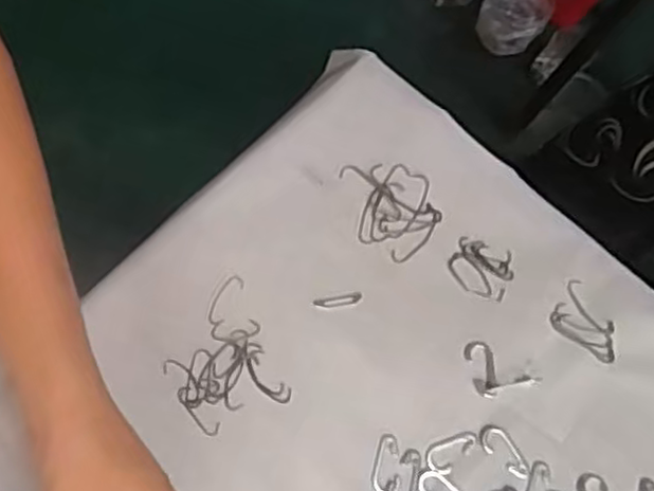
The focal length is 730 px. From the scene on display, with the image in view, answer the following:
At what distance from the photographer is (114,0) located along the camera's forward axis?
186.9 centimetres

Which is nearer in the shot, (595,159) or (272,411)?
(272,411)

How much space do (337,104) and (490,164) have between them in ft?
0.409

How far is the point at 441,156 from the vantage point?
0.566 meters

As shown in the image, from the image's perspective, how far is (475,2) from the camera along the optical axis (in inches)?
62.48

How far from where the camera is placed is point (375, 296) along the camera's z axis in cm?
51.6

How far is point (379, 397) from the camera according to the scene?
49.4 cm

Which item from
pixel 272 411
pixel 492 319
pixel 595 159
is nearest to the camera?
pixel 272 411

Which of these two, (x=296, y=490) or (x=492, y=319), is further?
(x=492, y=319)

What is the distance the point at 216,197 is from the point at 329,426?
174mm

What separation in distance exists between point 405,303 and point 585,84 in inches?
45.02

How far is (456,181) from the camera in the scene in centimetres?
56.2

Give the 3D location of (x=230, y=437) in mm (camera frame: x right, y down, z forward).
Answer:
(-63, 123, 466)

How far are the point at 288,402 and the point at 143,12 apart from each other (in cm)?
163.2

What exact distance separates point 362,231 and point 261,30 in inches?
55.67

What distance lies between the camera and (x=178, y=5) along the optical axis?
1846mm

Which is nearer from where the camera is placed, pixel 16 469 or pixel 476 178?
pixel 16 469

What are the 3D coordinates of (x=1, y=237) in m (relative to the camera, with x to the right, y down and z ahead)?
(-0.146, -0.004, 0.312)

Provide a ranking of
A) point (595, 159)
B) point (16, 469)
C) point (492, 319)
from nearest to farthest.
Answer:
point (16, 469) < point (492, 319) < point (595, 159)

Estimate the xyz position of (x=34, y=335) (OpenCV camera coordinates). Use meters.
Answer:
(-0.132, 0.041, 0.316)

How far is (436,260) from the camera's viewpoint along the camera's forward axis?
53.7cm

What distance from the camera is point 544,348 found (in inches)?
20.86

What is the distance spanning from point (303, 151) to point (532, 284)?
186 mm
